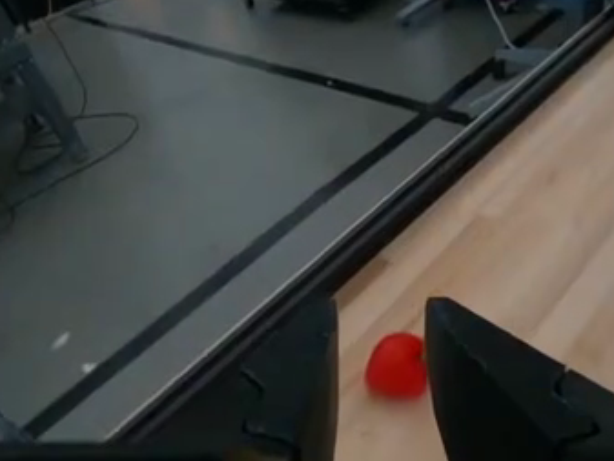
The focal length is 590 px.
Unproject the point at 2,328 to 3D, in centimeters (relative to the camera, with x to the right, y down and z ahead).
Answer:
(-96.3, 31.1, 189.5)

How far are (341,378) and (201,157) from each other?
2.141 metres

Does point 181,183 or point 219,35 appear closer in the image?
point 181,183

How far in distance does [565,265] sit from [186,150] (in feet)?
7.362

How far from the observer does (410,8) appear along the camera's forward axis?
2928 mm

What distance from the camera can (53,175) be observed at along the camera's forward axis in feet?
8.611

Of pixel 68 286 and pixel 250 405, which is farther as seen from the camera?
pixel 68 286

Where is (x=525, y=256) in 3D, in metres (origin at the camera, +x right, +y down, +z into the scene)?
(0.155, 0.018, 0.413)

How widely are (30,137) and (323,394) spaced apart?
3252 mm

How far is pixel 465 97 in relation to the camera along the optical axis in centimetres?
227.9

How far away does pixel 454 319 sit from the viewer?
93 millimetres

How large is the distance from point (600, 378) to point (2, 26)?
2.576 m

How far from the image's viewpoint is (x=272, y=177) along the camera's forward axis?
217.9cm

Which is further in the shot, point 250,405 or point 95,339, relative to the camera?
point 95,339

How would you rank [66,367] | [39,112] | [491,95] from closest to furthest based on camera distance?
[66,367] → [491,95] → [39,112]

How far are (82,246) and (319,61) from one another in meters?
1.433

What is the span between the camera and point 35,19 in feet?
14.410

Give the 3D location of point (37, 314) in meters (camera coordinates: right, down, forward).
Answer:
(-0.860, 0.267, 1.909)

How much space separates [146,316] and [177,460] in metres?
1.816

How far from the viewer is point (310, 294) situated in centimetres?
42.4

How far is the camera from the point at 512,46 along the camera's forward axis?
8.135 feet

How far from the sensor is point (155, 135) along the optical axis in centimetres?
268.2

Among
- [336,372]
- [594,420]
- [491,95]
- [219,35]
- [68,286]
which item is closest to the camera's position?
[594,420]
